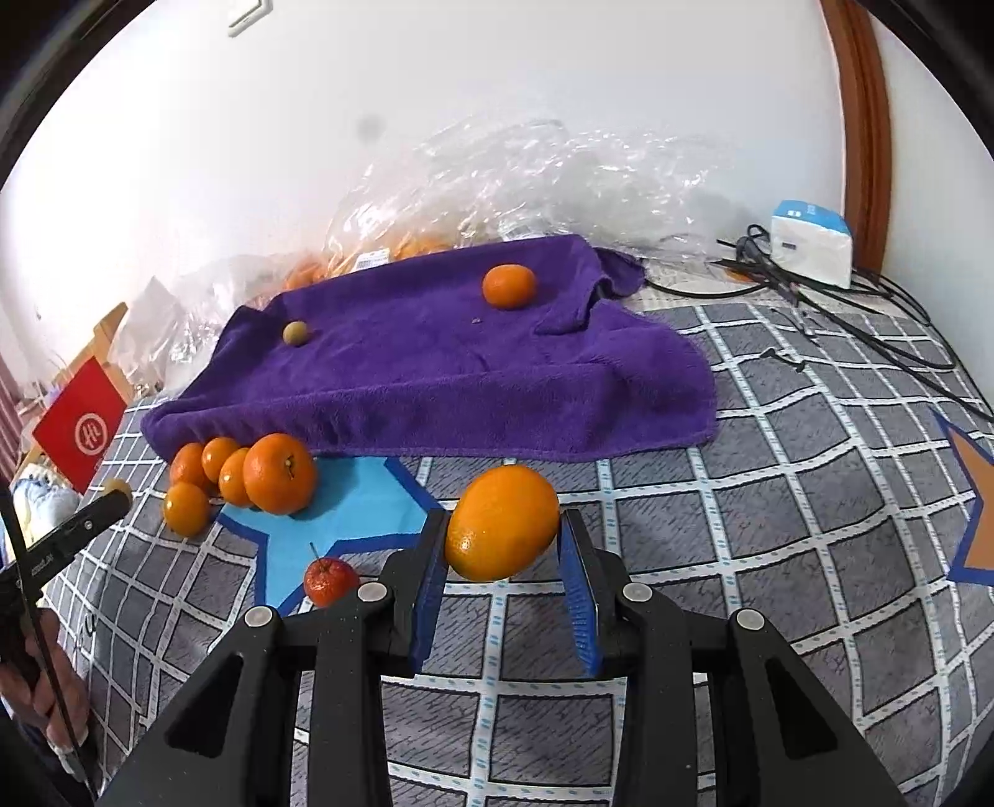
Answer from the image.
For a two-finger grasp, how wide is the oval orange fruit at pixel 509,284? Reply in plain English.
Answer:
The oval orange fruit at pixel 509,284 has a width of 41 mm.
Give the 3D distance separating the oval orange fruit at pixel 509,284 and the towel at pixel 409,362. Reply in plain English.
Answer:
In the real scene, the oval orange fruit at pixel 509,284 and the towel at pixel 409,362 are separated by 91 mm, point to point.
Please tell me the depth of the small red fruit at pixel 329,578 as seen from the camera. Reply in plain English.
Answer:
The range from the camera to the small red fruit at pixel 329,578 is 128 mm.
